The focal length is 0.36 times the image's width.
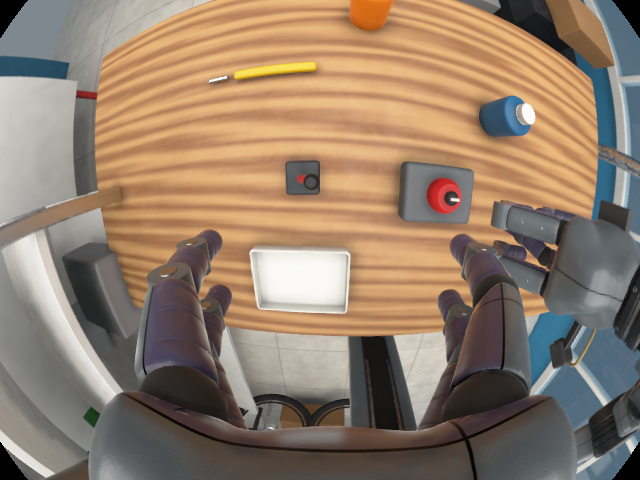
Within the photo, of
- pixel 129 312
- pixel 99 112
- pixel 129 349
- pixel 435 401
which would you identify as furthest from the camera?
pixel 129 349

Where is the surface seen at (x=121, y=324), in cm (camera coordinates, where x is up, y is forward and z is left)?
(-30.4, 55.8, 71.3)

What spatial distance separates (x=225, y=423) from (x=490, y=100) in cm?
64.7

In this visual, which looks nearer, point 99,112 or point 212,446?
point 212,446

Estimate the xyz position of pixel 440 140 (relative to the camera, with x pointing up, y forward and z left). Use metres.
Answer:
(0.214, 0.410, -0.259)

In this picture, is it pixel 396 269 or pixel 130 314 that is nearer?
pixel 396 269

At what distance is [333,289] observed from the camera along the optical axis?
538 mm

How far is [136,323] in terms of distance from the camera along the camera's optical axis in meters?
0.637

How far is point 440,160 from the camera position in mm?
425

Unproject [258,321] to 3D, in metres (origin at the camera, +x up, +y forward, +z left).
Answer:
(-0.228, 0.594, 0.172)

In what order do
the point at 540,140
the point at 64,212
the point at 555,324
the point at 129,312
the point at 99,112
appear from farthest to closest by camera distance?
the point at 555,324 > the point at 129,312 > the point at 99,112 > the point at 540,140 > the point at 64,212

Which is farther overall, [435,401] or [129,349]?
[129,349]

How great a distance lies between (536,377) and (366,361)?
2353mm

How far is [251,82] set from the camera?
0.394 m

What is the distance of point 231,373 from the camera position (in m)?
1.393

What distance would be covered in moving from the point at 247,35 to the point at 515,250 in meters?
0.626

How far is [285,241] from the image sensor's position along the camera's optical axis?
509 millimetres

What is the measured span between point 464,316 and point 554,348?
0.132 m

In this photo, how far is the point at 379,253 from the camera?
504 millimetres

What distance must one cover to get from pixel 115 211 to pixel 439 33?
102.2 centimetres

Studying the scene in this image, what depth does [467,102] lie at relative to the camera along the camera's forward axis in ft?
1.219

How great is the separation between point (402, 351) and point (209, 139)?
1.959 metres

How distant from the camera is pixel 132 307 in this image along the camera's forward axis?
62.9 centimetres
